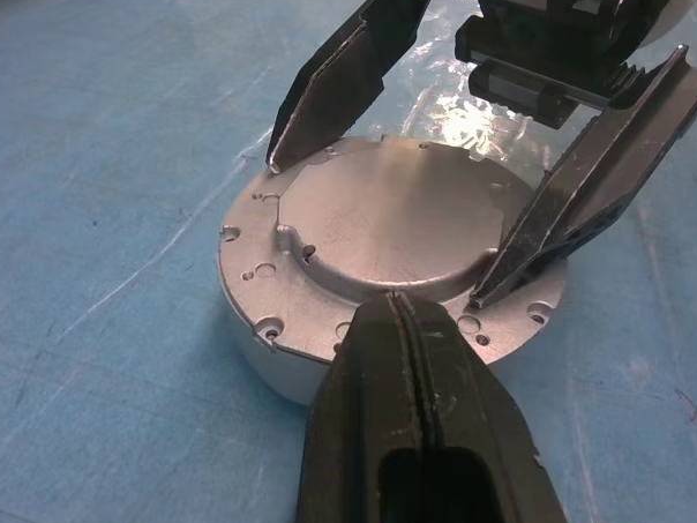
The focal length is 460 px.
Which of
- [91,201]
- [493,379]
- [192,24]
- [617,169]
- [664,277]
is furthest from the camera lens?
[192,24]

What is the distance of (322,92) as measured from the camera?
0.454 ft

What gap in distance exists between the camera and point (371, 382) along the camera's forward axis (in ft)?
0.222

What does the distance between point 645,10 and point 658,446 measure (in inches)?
4.47

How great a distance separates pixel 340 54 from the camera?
0.136 metres

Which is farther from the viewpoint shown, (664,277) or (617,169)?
(664,277)

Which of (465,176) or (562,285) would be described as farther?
(465,176)

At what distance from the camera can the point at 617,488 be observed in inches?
4.41

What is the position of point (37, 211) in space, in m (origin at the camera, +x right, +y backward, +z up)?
(-0.126, -0.182, 0.020)

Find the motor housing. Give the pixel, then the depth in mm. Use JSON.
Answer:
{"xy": [274, 359], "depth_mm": 106}

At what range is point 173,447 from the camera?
119 mm

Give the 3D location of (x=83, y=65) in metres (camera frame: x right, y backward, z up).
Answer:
(-0.164, -0.278, 0.122)

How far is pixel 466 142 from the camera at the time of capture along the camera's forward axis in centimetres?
22.9

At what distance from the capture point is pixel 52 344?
0.457ft

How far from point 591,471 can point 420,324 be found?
7.4 cm

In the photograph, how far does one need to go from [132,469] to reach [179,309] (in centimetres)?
5.1

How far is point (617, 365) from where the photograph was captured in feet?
0.445

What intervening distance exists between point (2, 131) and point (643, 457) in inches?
11.60
